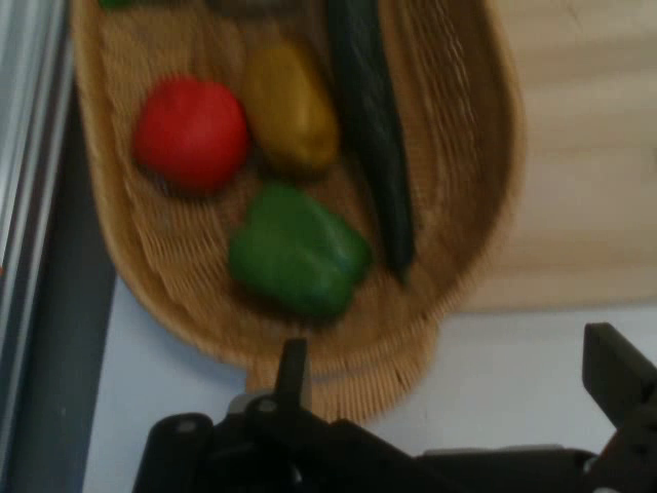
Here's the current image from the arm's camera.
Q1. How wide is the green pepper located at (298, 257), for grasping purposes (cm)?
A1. 8.2 centimeters

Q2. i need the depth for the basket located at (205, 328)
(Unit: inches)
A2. 15.9 inches

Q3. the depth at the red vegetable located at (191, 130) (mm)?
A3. 395 millimeters

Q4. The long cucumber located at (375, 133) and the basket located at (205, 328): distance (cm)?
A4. 16.5 centimeters

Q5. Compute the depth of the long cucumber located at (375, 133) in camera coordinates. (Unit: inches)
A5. 15.2 inches

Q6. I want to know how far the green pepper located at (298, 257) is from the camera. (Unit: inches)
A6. 14.7 inches

